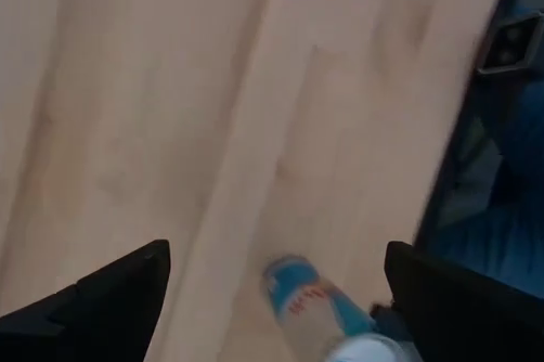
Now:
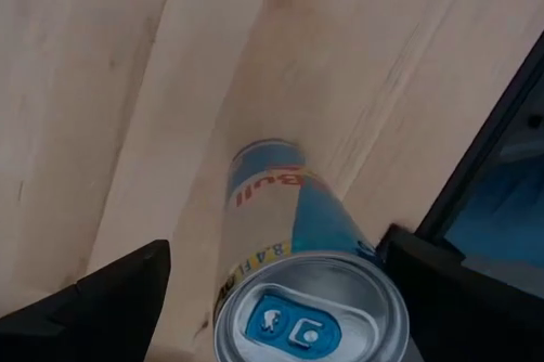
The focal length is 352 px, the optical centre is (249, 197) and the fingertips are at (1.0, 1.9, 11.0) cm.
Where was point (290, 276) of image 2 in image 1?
[346, 351]
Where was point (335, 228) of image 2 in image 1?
[359, 319]
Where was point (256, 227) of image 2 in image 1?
[318, 328]
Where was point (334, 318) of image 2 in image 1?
out of view
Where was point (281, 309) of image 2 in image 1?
out of view
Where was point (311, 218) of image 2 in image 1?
[348, 317]
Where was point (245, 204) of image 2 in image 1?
[301, 313]
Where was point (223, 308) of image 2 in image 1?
out of view
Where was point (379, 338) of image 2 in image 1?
out of view
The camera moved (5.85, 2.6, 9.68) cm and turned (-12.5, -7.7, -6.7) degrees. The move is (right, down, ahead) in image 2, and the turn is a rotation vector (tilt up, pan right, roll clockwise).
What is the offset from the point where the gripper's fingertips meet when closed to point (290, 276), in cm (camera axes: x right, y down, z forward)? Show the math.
In image 1: (346, 351)
Lens distortion: small
With the camera's turn undone = (346, 351) rotated by (12.5, 7.7, 6.7) degrees = (376, 283)
Shift in x = 376 - 290 = 86 px
Pixels from centre = 376 - 249 = 127 px
Depth = (focal length * move right - pixels from centre * move ahead) / shift = (352 * 5.85 - 127 * 9.68) / 86 = (2059.2 - 1229.36) / 86 = 829.84 / 86 = 9.6 cm
Right of the camera = (x - centre x) * depth / focal length = (290 - 249) * 9.6 / 352 = 1.1 cm
Down from the camera = (y - centre y) * depth / focal length = (276 - 197) * 9.6 / 352 = 2.2 cm
From the fingertips = (right, down, depth) - fingertips = (1.1, 2.2, 9.6) - (1.0, 1.9, 11.0) = (0.1, 0.3, -1.4) cm
Between the fingers? yes
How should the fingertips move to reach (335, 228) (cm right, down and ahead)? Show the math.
In image 1: (359, 319)
Lens distortion: small
With the camera's turn undone = (359, 319) rotated by (12.5, 7.7, 6.7) degrees = (395, 256)
Shift in x = 395 - 335 = 60 px
Pixels from centre = 395 - 249 = 146 px
Depth = (focal length * move right - pixels from centre * move ahead) / shift = (352 * 5.85 - 146 * 9.68) / 60 = (2059.2 - 1413.28) / 60 = 645.92 / 60 = 10.8 cm
Right of the camera = (x - centre x) * depth / focal length = (335 - 249) * 10.8 / 352 = 2.6 cm
Down from the camera = (y - centre y) * depth / focal length = (228 - 197) * 10.8 / 352 = 1.0 cm
From the fingertips = (right, down, depth) - fingertips = (2.6, 1.0, 10.8) - (1.0, 1.9, 11.0) = (1.6, -0.9, -0.2) cm
Between the fingers? yes
